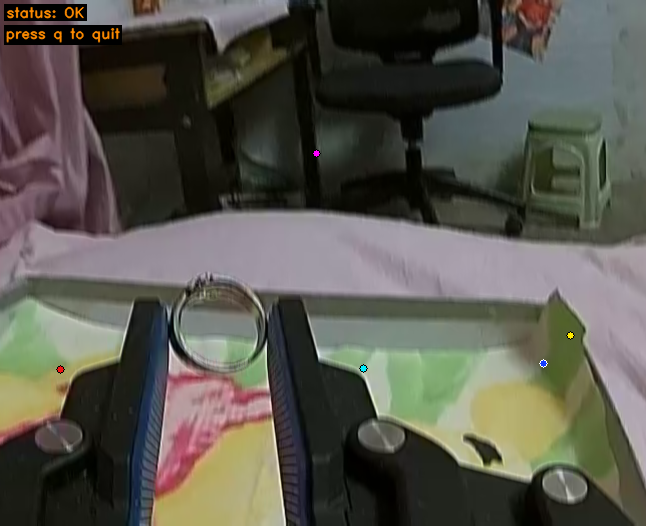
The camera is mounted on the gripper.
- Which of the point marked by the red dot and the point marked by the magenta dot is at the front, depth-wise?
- the point marked by the red dot
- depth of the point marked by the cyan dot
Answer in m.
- 0.356 metres
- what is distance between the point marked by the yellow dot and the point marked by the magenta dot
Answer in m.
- 1.862 metres
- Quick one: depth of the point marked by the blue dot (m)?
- 0.344 metres
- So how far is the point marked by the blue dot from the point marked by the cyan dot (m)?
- 0.106 metres
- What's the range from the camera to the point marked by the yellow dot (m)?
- 0.327 metres
